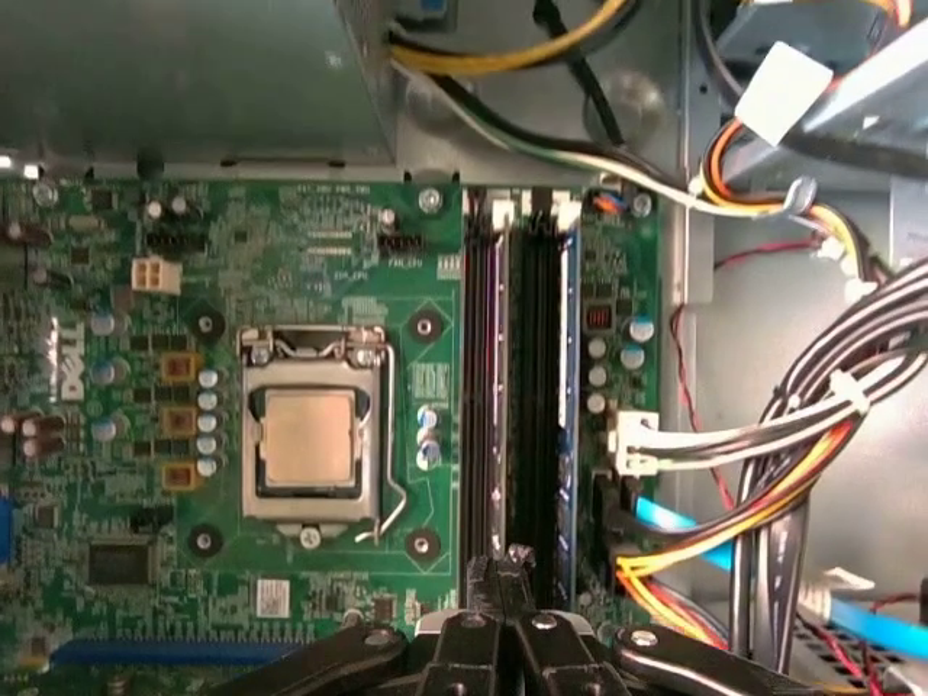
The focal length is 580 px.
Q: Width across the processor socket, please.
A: ~3.2 cm
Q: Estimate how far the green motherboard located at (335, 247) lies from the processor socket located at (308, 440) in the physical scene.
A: ~6.6 cm
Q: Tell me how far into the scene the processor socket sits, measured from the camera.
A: ~19.2 cm
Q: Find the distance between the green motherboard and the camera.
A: ~19.8 cm
